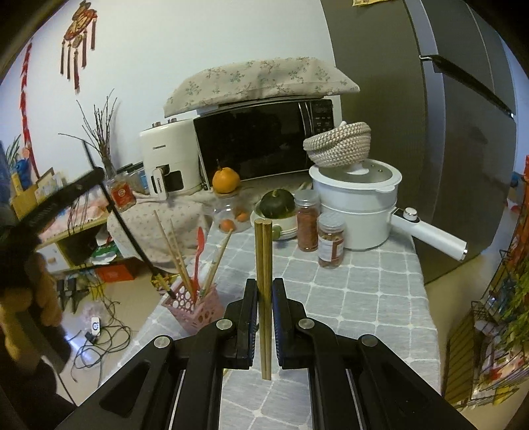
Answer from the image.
### Turned a quarter turn clockwise, would the worktop at (347, 291) sit above the orange at (226, 180) in the picture?
no

### Which half of the frame is the better place to drop a tool that must not touch the part of the white pot at (355, 198), right or left?
left

### Suppose the orange at (226, 180) is moved to where the worktop at (347, 291) now sits. Which way does it go in the image, left or right?
right

